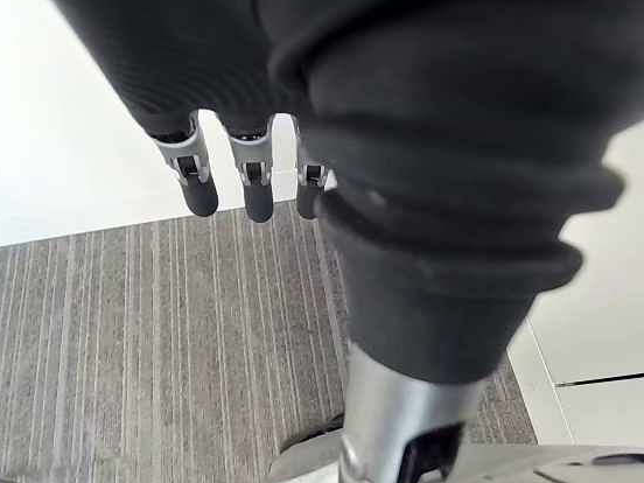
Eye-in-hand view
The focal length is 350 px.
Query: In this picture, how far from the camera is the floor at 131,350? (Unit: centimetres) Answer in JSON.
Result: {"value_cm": 65.5}
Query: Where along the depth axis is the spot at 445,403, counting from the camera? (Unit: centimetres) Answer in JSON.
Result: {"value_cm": 7.5}
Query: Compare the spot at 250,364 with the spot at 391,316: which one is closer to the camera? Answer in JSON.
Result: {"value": "spot at 391,316"}
